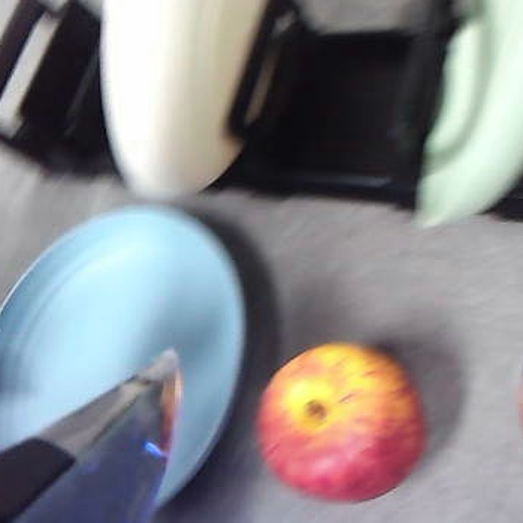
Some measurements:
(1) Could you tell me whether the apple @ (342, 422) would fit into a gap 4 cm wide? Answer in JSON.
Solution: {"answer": false}
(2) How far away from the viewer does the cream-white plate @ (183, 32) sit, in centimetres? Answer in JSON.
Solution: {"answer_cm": 29}
